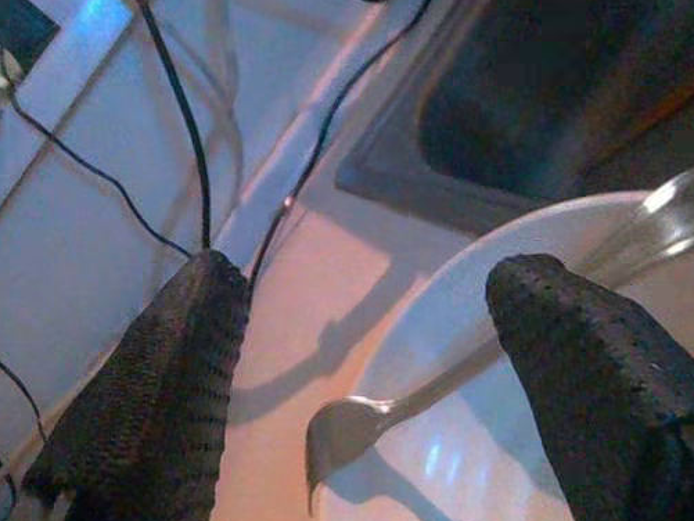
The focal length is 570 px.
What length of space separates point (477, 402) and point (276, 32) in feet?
1.273

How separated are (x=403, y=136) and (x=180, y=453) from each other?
402 millimetres

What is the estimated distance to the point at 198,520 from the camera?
7.6cm

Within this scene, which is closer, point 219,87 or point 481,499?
point 481,499

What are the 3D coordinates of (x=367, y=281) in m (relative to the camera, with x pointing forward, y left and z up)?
(0.386, -0.014, -0.015)

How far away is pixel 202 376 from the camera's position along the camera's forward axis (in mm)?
77

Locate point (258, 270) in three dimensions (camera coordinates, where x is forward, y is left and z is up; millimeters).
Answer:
(504, 80, -10)

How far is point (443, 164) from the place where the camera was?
0.423 meters

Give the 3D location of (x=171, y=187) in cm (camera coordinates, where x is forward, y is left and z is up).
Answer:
(46.5, 14.8, 6.1)

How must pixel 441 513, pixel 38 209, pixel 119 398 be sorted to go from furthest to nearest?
pixel 38 209 > pixel 441 513 > pixel 119 398

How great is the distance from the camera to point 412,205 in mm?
393

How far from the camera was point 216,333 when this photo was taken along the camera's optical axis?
85 millimetres

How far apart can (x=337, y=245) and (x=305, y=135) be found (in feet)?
0.452

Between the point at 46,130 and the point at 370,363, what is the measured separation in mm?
329

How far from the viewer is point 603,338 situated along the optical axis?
7.1 centimetres

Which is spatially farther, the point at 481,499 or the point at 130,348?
the point at 481,499

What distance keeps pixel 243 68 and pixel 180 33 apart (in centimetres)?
6.2

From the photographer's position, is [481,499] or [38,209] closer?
[481,499]

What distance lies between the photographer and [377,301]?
367mm

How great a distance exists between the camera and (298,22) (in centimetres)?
48.6

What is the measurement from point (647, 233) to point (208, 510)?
0.120 m

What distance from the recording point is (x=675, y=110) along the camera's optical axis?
494 millimetres

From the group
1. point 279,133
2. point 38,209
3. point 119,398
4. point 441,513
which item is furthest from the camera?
point 279,133
